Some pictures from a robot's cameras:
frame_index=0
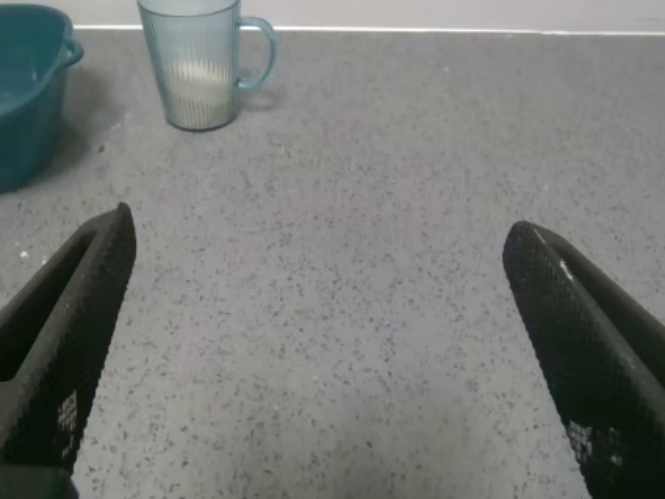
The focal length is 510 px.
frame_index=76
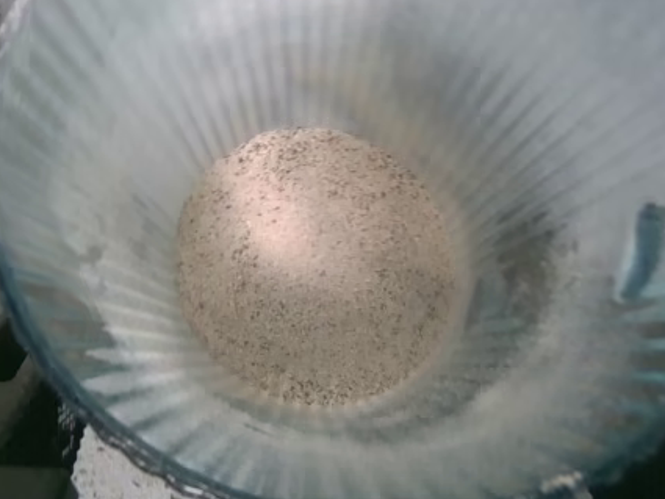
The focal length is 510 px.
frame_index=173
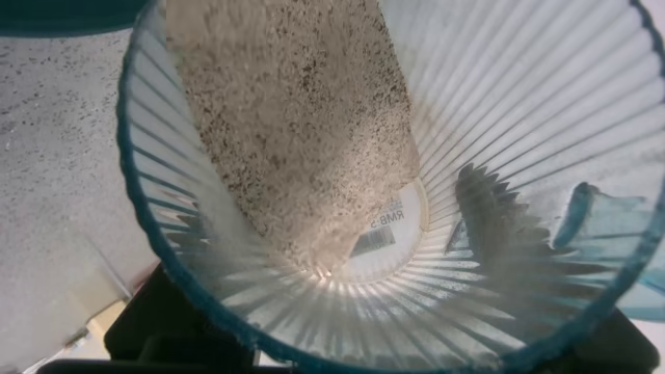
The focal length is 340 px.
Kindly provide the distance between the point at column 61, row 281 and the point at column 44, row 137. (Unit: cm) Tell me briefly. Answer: Somewhere around 43.0 cm.
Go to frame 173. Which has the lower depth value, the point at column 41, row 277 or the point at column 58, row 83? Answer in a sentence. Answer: Pretty sure it's the point at column 58, row 83.
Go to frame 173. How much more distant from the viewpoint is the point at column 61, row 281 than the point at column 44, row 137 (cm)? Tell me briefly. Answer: by 30.8 cm
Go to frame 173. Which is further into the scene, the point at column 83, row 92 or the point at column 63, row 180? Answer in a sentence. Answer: The point at column 63, row 180 is the farther one.
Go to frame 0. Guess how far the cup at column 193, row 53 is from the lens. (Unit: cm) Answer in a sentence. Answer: The depth is 40.5 cm.
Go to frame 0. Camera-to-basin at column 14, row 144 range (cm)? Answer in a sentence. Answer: It's about 34.7 cm away.
